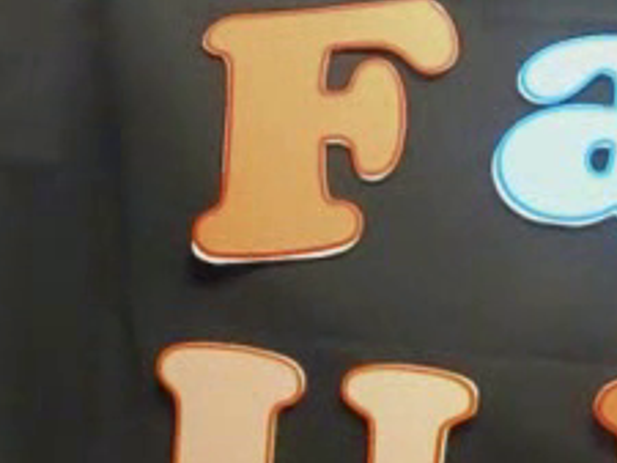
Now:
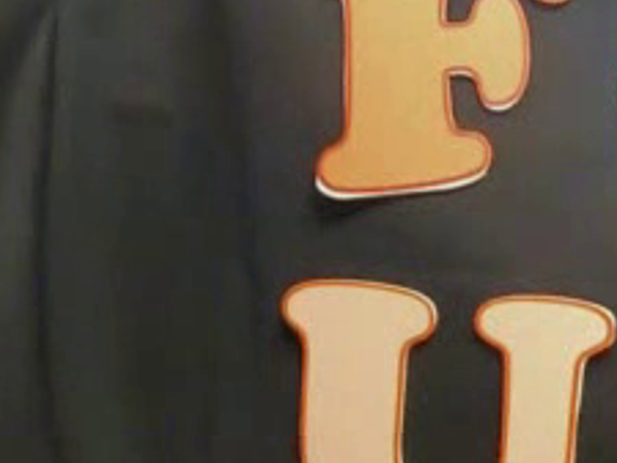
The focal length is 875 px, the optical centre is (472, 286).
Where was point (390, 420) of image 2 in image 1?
out of view
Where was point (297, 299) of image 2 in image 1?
[170, 361]
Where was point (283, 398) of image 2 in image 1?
[157, 456]
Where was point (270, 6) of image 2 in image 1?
[157, 66]
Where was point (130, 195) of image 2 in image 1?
[14, 248]
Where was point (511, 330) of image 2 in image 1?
[376, 398]
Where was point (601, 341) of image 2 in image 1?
[464, 410]
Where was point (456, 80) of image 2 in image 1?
[332, 149]
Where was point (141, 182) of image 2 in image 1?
[25, 235]
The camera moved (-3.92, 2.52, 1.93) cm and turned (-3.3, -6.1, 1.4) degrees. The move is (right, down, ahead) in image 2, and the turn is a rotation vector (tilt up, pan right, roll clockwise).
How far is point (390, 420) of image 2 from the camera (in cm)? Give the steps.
In image 1: out of view, so can't triangulate
Depth by eye ≈ 85.3 cm
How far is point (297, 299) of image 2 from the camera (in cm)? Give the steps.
In image 1: (170, 361)
Lens distortion: too large to triangulate
Depth by eye ≈ 86.7 cm
